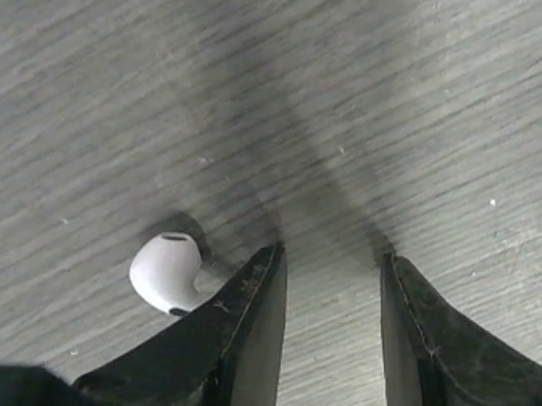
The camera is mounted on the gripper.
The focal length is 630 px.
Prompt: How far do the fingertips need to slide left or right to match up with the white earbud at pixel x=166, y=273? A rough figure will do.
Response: 3 centimeters to the left.

